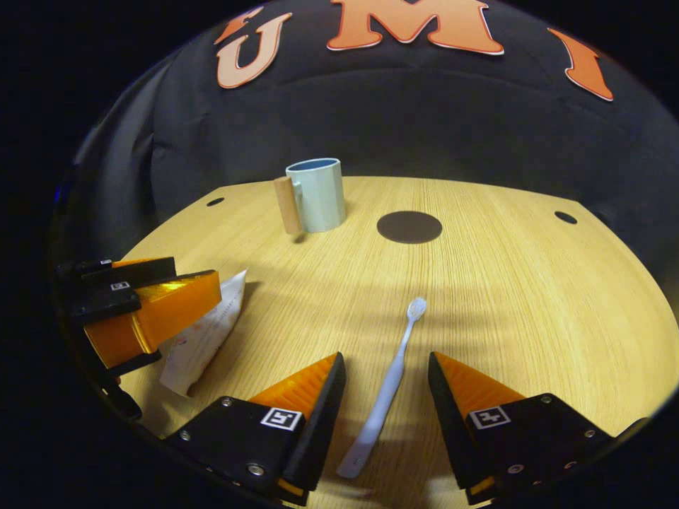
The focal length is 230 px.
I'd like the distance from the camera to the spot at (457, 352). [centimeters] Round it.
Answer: 15 cm
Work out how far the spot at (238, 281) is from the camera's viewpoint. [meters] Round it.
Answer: 0.23 m
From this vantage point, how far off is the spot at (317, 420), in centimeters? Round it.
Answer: 7 cm
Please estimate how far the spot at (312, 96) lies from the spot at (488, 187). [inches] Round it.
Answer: 19 in
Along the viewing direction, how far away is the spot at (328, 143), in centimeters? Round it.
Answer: 50 cm
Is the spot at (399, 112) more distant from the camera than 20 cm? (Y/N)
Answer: Y
